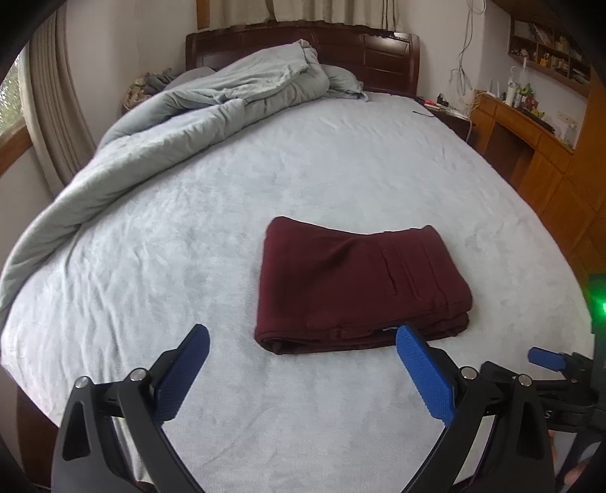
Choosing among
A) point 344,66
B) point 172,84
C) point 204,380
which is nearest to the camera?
point 204,380

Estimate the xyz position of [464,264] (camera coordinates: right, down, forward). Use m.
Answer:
(0.307, 0.009, 0.358)

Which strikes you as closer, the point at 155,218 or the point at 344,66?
the point at 155,218

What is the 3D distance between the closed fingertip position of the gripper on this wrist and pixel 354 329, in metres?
0.122

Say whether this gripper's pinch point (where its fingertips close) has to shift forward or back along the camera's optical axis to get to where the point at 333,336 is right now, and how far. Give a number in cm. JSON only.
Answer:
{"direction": "forward", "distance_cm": 10.2}

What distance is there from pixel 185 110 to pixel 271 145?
18.22 inches

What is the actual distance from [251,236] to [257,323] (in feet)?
0.722

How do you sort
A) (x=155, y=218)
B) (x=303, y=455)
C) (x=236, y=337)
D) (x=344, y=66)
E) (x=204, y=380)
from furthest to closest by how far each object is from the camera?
(x=344, y=66) > (x=155, y=218) > (x=236, y=337) > (x=204, y=380) > (x=303, y=455)

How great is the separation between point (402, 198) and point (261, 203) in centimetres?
32.4

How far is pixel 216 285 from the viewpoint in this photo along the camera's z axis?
13.62 inches

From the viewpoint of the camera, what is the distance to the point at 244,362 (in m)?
0.266

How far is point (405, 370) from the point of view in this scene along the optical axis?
25.3 centimetres

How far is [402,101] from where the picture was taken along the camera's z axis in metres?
1.129

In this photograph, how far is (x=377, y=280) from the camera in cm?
29.2

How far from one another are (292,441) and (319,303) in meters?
0.170

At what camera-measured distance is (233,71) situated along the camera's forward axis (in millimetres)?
820

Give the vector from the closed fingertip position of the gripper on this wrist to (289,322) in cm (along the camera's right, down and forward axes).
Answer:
(-1.1, 3.3, 11.2)

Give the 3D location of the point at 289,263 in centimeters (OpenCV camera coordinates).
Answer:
(-1.6, 0.5, 31.4)

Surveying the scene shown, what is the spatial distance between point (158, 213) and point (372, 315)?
0.504 metres

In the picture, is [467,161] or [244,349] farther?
[467,161]

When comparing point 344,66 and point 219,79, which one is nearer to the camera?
point 219,79

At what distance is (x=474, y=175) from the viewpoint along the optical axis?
58.8 centimetres

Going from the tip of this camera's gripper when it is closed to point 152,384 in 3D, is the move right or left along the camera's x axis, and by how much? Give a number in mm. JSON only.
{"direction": "left", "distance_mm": 54}

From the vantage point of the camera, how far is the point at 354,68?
1.185 m

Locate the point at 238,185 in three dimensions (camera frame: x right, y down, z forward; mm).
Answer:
(-156, -186, 550)

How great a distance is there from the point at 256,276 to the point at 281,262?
70 mm

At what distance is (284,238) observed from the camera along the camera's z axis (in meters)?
0.352
